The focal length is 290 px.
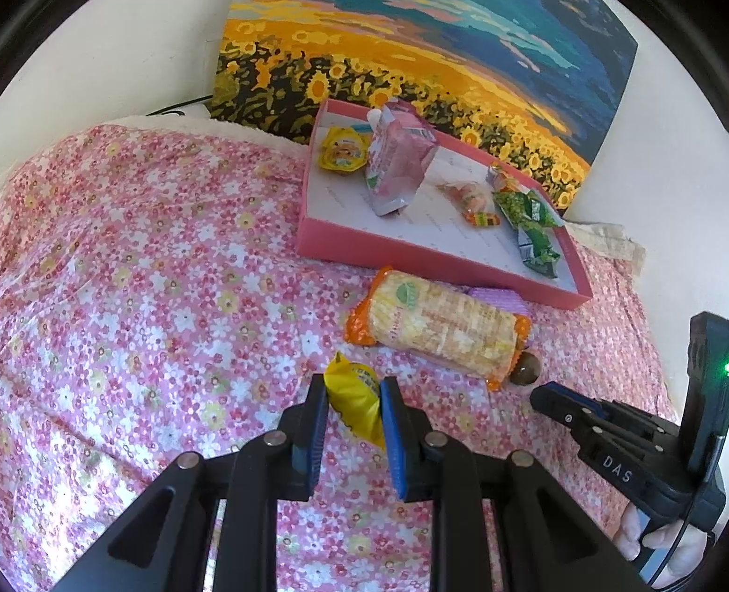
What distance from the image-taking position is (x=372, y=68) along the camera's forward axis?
0.210m

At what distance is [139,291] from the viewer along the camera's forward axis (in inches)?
4.74

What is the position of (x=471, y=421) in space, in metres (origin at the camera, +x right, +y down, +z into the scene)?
(0.064, 0.073, 0.148)

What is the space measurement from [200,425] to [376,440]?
80mm

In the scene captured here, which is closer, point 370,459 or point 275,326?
point 370,459

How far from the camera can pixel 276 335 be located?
0.465 feet

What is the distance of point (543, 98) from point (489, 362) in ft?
1.058

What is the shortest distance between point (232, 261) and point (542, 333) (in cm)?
23.9

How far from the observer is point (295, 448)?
0.071m

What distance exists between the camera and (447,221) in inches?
8.96

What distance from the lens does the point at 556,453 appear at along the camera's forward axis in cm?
15.6

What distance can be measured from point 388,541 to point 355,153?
0.810 feet

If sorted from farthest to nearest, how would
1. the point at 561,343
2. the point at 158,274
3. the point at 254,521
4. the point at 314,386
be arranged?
the point at 561,343, the point at 158,274, the point at 314,386, the point at 254,521

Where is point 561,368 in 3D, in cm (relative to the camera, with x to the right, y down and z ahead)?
(17.5, 6.1, 20.4)

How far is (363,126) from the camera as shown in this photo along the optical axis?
0.780ft

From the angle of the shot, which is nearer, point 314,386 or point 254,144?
point 314,386

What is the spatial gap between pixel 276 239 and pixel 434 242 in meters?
0.114

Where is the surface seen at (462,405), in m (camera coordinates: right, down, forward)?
(0.058, 0.063, 0.153)

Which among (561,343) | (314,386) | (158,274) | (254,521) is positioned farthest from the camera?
(561,343)

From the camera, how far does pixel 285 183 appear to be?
19.4cm

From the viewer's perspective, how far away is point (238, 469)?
0.195ft

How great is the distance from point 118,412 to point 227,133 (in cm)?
20.8
